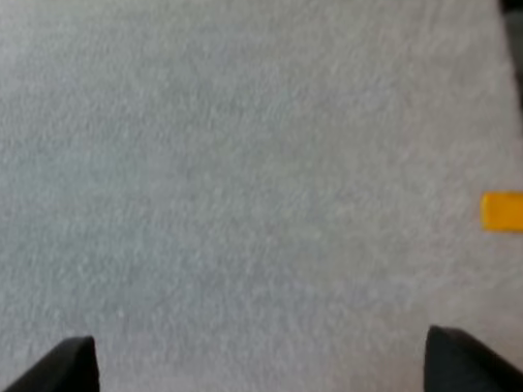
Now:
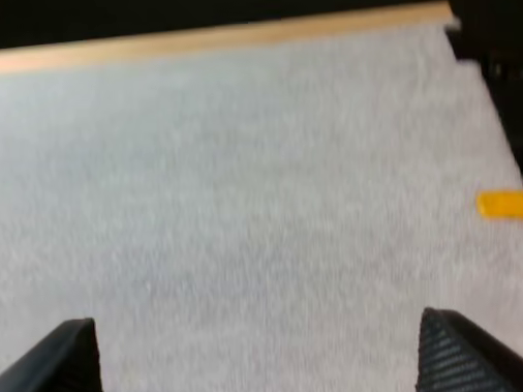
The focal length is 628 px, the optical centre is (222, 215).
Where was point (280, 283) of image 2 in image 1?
[263, 314]
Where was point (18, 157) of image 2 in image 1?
out of view
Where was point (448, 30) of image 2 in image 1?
out of view
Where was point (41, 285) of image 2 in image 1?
[3, 307]
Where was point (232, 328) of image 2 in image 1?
[212, 372]
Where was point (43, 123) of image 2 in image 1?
out of view
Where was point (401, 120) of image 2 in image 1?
[402, 76]
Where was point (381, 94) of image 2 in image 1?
[380, 32]
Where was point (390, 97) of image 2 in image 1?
[390, 38]
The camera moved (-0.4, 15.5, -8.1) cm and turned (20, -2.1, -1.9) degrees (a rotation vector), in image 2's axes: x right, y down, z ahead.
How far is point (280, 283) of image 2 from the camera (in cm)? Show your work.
In image 1: (263, 314)
Lens distortion: small
With the camera's turn undone = (263, 314) rotated by (-20, 2.1, 1.9) degrees = (286, 565)
Disparity in y = 565 − 283 = 282 px
Pixels from centre = 565 − 215 = 350 px
Depth = (focal length × move down − pixels from centre × move ahead) ÷ disparity = (628 × 15.5 − 350 × (-8.1)) ÷ 282 = (9734 − (-2835)) ÷ 282 = 12569 ÷ 282 = 44.6 cm
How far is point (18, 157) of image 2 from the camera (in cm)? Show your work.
In image 1: out of view, so can't triangulate
Depth by eye ≈ 62.0 cm
